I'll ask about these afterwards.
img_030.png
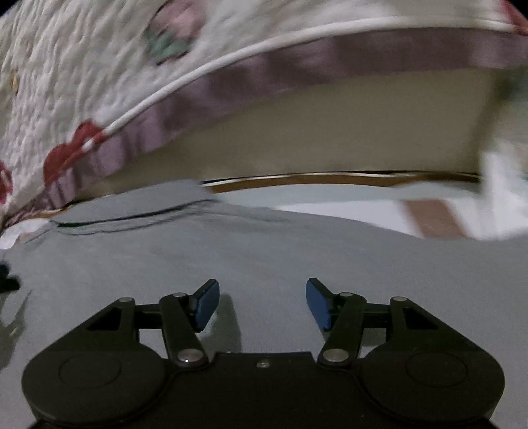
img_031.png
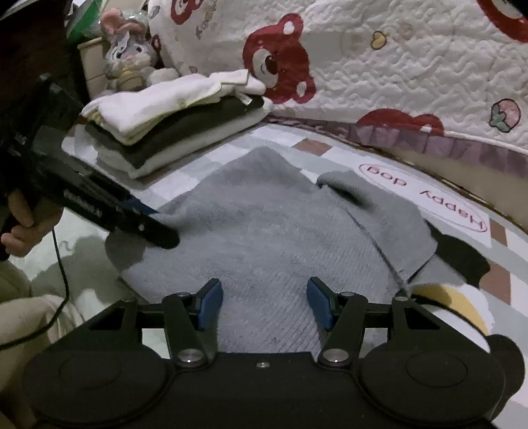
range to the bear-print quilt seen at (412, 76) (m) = 0.344
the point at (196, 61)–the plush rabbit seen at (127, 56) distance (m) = 0.257
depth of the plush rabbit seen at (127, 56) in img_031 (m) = 0.611
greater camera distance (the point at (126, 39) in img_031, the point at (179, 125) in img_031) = point at (126, 39) in img_031
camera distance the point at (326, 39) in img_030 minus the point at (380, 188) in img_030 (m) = -0.051
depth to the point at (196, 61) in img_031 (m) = 0.671
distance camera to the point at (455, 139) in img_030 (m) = 0.200
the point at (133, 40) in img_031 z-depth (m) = 0.607
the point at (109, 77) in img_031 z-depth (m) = 0.641
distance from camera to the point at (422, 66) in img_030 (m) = 0.153
